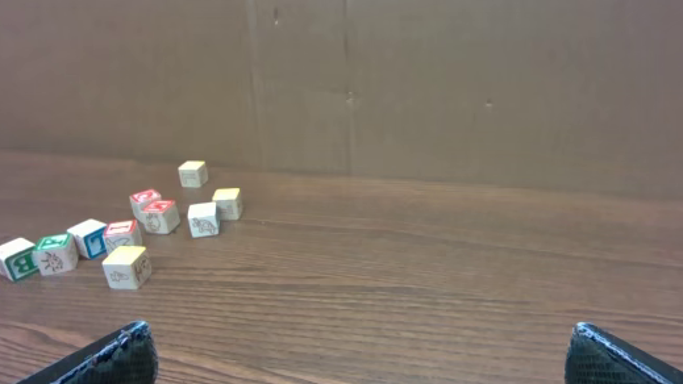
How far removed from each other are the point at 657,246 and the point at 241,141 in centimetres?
57.3

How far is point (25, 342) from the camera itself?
1.196ft

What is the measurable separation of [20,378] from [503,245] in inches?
17.60

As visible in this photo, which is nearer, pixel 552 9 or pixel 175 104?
pixel 552 9

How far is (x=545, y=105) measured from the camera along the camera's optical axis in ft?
1.758

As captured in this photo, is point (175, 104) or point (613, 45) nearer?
point (613, 45)

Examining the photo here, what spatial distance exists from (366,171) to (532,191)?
237 millimetres

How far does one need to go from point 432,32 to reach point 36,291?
52.5 cm

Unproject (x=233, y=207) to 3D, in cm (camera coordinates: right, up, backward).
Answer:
(-13.2, -1.9, -53.3)

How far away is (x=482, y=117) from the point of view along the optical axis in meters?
0.565

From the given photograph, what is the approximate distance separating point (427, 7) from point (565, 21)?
16.4 cm

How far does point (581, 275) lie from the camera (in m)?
0.406

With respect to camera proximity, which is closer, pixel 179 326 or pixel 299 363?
pixel 299 363

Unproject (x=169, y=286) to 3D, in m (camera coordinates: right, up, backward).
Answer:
(-0.168, -0.092, -0.423)

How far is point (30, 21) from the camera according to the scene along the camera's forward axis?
2.382 feet

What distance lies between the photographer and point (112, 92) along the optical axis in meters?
0.731

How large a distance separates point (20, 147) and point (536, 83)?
3.131 feet

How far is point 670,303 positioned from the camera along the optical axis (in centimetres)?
36.6

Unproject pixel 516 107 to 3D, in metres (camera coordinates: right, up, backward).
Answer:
(0.229, 0.111, -0.547)

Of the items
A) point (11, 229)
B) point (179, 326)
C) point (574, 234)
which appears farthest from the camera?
point (11, 229)

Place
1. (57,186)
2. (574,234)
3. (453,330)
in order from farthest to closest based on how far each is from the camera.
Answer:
1. (57,186)
2. (574,234)
3. (453,330)

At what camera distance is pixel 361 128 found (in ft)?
2.030

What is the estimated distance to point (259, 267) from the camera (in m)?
0.446
